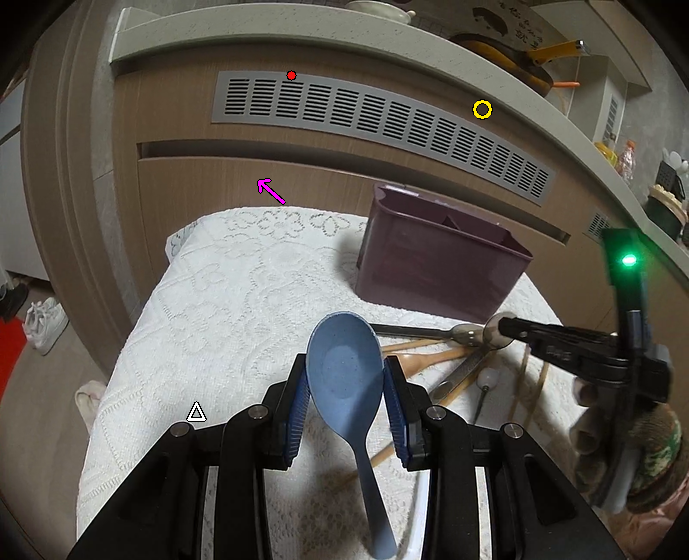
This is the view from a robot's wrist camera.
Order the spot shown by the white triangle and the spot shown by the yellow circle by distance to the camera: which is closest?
the spot shown by the white triangle
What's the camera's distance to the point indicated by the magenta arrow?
14 inches
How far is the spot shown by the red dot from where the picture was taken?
10 inches
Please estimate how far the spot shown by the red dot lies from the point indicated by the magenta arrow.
7 inches
